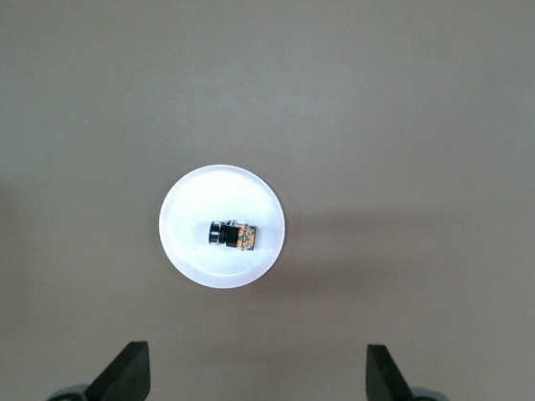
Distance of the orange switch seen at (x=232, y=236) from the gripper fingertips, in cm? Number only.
38.1
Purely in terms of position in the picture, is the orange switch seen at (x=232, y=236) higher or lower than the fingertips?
higher
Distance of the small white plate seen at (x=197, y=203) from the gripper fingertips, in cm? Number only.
42.1
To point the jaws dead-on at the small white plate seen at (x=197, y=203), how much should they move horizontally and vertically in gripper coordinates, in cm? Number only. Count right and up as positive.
-11.8, 3.7
